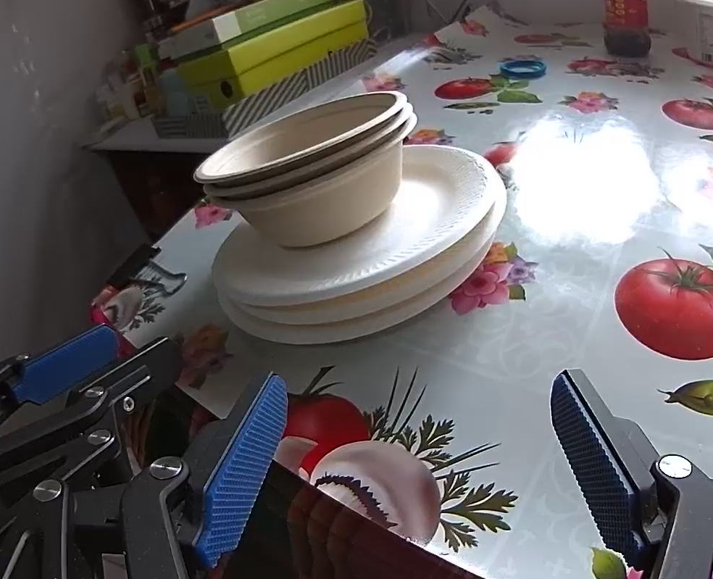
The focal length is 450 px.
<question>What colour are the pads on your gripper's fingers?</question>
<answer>Blue</answer>
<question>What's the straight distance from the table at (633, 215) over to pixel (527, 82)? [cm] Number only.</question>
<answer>26.0</answer>
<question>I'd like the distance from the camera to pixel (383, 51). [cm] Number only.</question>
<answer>68.2</answer>
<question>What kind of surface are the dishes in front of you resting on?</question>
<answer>A table with a vegetable-and-flower-print cover</answer>
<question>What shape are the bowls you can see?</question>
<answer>The bowls are round, with sides that narrow towards the base.</answer>
